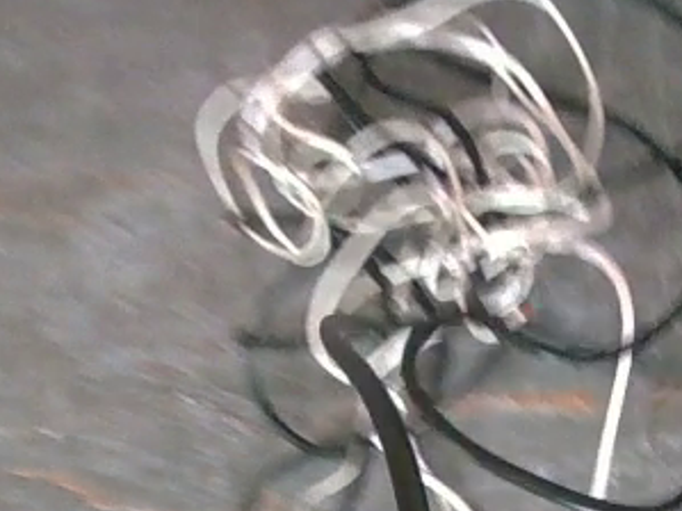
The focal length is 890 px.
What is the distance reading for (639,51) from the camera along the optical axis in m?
0.26

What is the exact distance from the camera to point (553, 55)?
27.2cm

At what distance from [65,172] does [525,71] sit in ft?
0.55

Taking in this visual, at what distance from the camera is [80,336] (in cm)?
30.6

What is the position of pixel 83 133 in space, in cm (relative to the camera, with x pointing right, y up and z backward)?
(-9.0, 4.3, -33.3)

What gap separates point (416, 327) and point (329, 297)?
0.100 ft

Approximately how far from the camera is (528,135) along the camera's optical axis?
266 millimetres

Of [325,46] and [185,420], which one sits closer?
[185,420]

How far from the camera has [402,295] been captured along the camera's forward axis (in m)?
0.27

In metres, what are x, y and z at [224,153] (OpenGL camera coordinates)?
(-0.038, 0.033, -0.307)

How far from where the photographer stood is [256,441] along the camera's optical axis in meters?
0.27

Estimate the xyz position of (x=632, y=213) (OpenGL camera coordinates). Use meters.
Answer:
(0.083, 0.012, -0.247)

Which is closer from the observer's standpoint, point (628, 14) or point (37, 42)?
point (628, 14)

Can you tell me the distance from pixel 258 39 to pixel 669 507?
0.665 ft

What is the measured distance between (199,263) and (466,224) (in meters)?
0.09

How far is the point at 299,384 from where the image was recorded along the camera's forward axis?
0.27m

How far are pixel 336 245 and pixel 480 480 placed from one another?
0.281 feet

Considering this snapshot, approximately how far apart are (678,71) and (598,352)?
0.09m

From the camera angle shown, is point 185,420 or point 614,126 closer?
point 614,126

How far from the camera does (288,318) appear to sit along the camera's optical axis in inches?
10.97

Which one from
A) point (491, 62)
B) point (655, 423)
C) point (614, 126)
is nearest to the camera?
point (655, 423)

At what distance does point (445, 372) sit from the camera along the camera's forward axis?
0.25m

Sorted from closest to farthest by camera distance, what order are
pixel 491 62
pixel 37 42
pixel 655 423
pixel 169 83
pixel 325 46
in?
1. pixel 655 423
2. pixel 491 62
3. pixel 325 46
4. pixel 169 83
5. pixel 37 42
